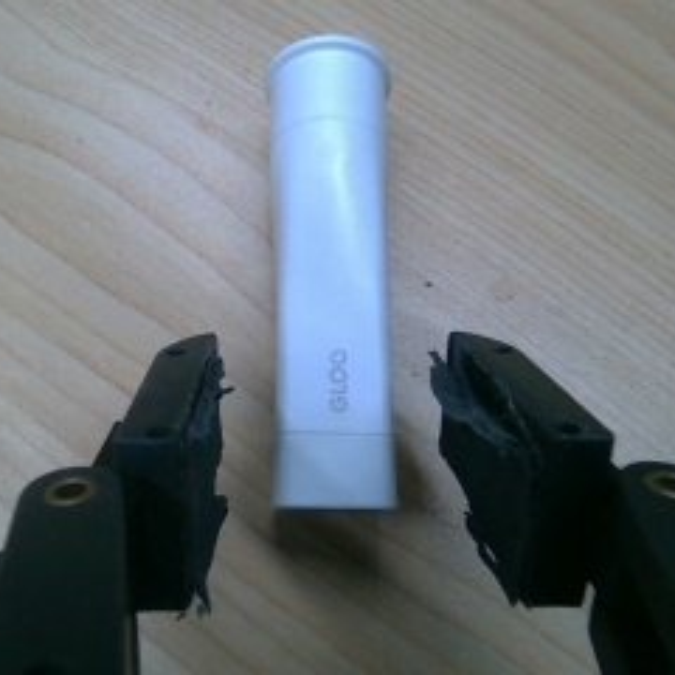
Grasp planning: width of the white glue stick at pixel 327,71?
1.9cm
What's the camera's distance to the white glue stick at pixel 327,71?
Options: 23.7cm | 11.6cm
11.6cm
